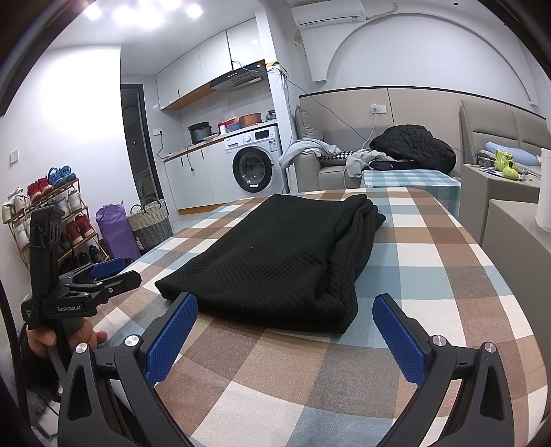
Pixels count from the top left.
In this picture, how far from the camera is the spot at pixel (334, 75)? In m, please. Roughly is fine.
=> Somewhere near 2.2 meters.
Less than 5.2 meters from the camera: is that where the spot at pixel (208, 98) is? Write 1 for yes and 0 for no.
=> 1
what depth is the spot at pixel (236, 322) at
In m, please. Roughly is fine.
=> I'd say 0.2 meters.
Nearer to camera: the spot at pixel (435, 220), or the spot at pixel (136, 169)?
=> Should be the spot at pixel (435, 220).
